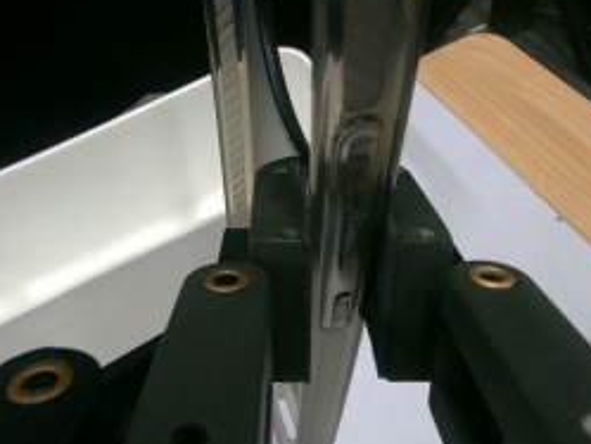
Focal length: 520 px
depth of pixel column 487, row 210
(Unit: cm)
32.9 centimeters
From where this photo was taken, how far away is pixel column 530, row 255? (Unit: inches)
12.1 inches
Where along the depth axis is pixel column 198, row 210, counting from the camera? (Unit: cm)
35.3 centimeters
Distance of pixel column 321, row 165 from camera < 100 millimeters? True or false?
true
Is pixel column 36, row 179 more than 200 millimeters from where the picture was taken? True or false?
true
